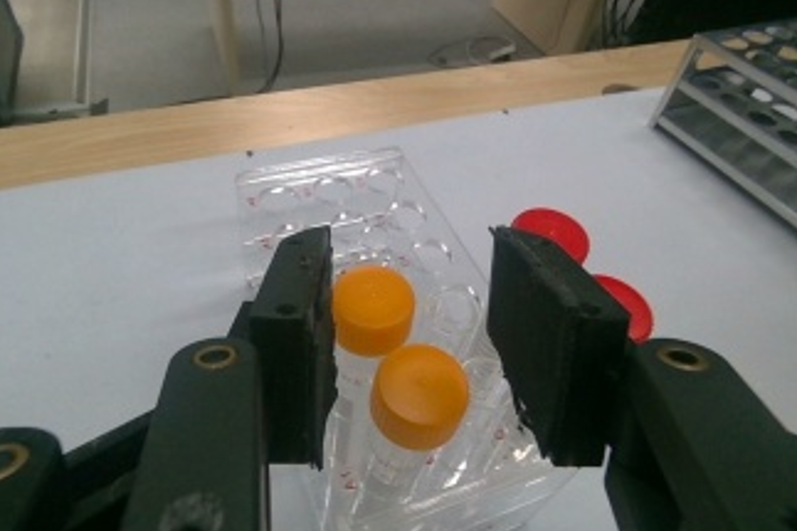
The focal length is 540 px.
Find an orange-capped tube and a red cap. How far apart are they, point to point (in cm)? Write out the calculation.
Orange-capped tube: at (373, 295), depth ≈ 12.9 cm
Red cap: at (544, 221), depth ≈ 13.6 cm
Offset in the image plane ≈ 4.7 cm
Depth offset = 13.6 - 12.9 = 0.7 cm
Total distance = √(offset in the image plane² + depth offset²) = √(4.7² + 0.7²) = 4.8 cm
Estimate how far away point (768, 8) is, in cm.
115.3
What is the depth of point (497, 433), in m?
0.16
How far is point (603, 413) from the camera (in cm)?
8.1
